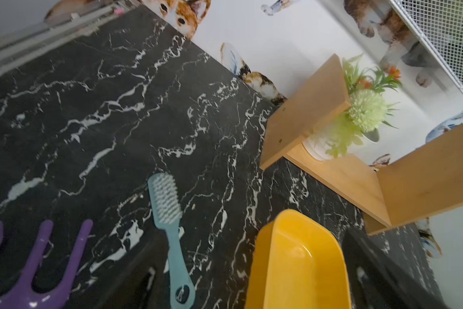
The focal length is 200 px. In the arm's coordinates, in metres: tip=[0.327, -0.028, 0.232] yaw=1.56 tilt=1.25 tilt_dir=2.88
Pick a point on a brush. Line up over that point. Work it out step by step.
Brush: at (165, 205)
Spot straight below the gripper: (144, 279)
Gap right in the picture ≈ -0.002 m
Gap up in the picture ≈ 0.077 m
Picture right, in the arm's axes = (cos(yaw), sin(yaw)) = (cos(1.56), sin(1.56)) = (0.011, 1.000)
Picture up, in the arm's axes = (-sin(yaw), cos(yaw)) = (-1.000, 0.011)
Move = gap right · picture right + gap up · picture up = -0.002 · (0.011, 1.000) + 0.077 · (-1.000, 0.011) = (-0.077, -0.001) m
New position = tip + move = (0.327, -0.028) + (-0.077, -0.001) = (0.250, -0.029) m
Length of the move = √((-0.077)² + (-0.001)²) = 0.077 m
Lined up before the move (within 0.02 m)? 0.077 ≥ 0.02, so no
